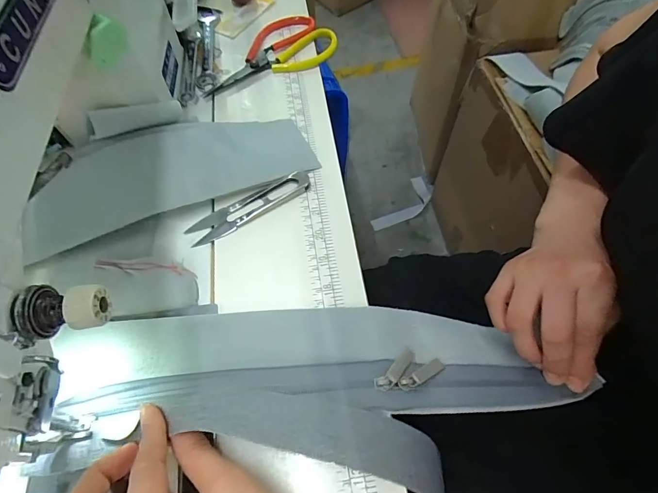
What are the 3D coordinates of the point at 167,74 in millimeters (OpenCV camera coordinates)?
(-165, -175, 383)

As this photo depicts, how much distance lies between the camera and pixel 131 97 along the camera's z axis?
12.90 inches

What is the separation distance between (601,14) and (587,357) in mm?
723

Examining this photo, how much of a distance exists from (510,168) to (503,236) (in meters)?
0.139

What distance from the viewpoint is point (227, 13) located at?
474 millimetres

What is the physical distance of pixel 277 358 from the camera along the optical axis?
269 mm

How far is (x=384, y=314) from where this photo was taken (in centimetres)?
29.4

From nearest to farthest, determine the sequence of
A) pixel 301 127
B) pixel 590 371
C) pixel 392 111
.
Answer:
pixel 590 371 < pixel 301 127 < pixel 392 111

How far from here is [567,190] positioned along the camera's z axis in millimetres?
352

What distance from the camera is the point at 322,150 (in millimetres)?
374

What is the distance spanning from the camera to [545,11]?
0.758 metres

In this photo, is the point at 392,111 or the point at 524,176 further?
the point at 392,111

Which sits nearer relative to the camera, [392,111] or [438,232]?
[438,232]

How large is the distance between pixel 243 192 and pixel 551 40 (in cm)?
79.6

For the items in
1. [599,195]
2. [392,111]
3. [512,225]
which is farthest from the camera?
[392,111]

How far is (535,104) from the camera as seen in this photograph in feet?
2.182

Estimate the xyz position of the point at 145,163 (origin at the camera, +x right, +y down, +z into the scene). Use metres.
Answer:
(-0.164, -0.075, 0.335)

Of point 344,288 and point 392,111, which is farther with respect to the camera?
point 392,111

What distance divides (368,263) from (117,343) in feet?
2.678

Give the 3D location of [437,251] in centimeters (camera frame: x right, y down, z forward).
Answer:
(31.3, 1.4, 107.9)

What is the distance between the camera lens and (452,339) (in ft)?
0.989

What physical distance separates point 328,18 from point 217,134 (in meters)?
1.177

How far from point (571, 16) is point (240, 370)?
3.004 ft
